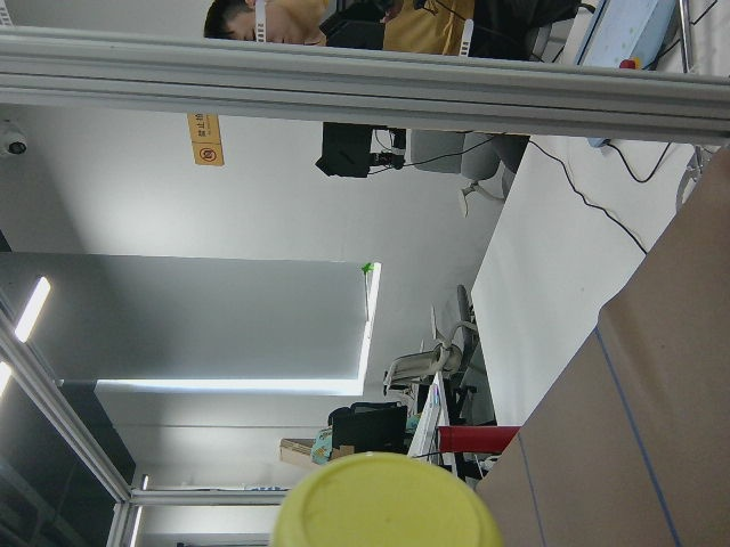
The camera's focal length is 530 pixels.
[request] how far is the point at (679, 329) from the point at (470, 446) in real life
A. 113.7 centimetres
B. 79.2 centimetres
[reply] B. 79.2 centimetres
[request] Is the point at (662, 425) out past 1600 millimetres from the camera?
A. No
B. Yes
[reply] A. No
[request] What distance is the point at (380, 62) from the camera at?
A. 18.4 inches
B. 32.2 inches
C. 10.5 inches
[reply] A. 18.4 inches
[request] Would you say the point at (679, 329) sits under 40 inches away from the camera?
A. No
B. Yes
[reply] B. Yes
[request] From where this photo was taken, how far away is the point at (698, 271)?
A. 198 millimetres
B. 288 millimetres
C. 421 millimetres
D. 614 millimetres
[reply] D. 614 millimetres
